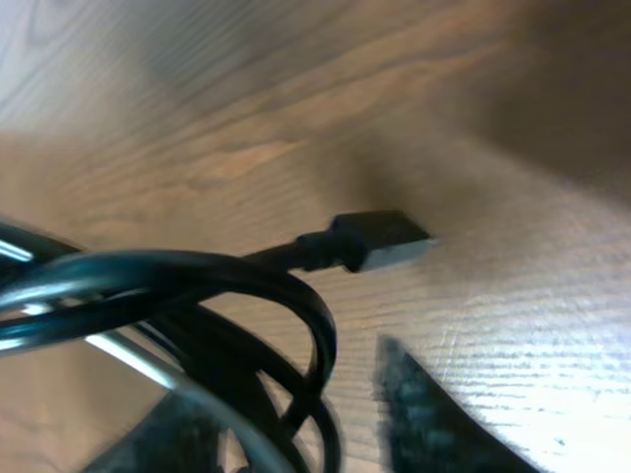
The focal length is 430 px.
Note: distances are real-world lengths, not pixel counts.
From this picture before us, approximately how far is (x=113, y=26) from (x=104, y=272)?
1.055ft

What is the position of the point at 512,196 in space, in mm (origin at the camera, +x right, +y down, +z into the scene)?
(73, -15, 161)

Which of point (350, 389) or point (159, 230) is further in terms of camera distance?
point (159, 230)

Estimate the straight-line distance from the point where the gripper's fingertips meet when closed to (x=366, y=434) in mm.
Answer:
136

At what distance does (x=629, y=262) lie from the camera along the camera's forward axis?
14.2 cm

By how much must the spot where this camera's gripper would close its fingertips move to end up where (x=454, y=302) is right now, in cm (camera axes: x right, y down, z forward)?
(6.2, -0.7, 8.4)

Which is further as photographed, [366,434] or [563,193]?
[366,434]

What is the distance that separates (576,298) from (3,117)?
0.654 meters

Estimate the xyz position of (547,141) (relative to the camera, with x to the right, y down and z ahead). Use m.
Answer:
(0.081, -0.034, 0.153)

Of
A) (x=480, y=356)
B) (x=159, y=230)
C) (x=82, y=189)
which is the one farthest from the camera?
(x=82, y=189)

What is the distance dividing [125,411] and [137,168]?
0.718 feet

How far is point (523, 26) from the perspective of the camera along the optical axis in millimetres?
154

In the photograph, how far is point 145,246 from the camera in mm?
330

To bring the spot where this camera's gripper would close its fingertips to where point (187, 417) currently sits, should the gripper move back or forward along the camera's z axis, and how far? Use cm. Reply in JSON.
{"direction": "back", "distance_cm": 2.7}

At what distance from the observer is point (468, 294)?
0.175 metres

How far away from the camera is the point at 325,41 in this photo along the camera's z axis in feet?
0.681

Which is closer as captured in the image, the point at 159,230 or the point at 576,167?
the point at 576,167

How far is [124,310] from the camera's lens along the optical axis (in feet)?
0.309

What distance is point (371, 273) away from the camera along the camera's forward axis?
20.2 centimetres

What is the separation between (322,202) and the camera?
0.217 meters

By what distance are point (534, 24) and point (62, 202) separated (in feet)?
1.444

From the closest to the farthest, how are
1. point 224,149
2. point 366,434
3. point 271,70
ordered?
point 366,434 → point 271,70 → point 224,149

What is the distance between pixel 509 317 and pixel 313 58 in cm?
14.9

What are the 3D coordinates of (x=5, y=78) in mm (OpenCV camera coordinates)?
(-395, -202, 518)

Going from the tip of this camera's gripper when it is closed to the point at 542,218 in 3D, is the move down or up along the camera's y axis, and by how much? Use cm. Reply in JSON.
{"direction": "up", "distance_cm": 4.1}

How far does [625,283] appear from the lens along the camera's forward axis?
0.143m

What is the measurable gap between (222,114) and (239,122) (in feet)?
0.058
